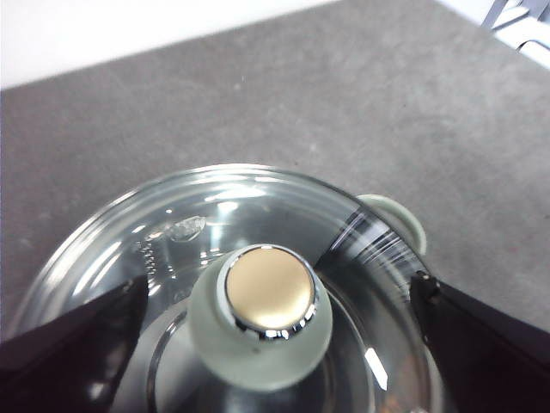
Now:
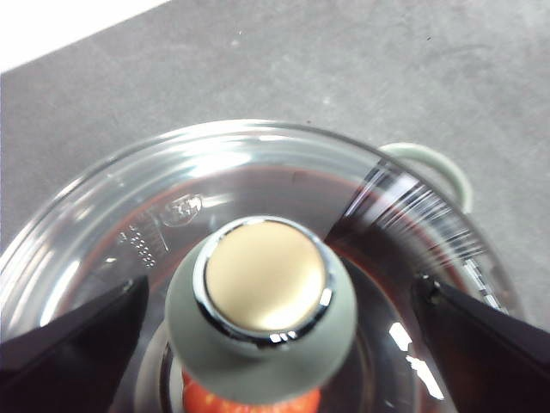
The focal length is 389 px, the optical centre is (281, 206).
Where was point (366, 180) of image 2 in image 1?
[347, 223]
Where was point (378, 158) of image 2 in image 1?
[357, 206]
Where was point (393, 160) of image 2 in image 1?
[369, 208]
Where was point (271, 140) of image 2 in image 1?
[272, 181]
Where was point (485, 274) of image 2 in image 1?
hidden
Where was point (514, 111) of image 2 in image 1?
[470, 176]
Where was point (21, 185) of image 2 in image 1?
[29, 190]
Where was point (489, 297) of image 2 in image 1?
hidden
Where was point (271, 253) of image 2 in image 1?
[276, 269]
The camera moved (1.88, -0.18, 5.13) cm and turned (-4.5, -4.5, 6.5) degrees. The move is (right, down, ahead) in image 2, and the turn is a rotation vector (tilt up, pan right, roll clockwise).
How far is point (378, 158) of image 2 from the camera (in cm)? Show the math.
Match in image 1: (357, 206)
Lens distortion: small
Corrected for the turn = (357, 206) rotated by (4.5, 4.5, -6.5) degrees = (387, 165)
Parallax in x = 387 - 378 = 9 px, too small to triangulate
Depth by eye ≈ 23.6 cm
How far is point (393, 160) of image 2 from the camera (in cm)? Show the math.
Match in image 1: (369, 208)
Lens distortion: small
Corrected for the turn = (369, 208) rotated by (4.5, 4.5, -6.5) degrees = (400, 165)
Parallax in x = 400 - 393 = 7 px, too small to triangulate
Depth by eye ≈ 23.5 cm
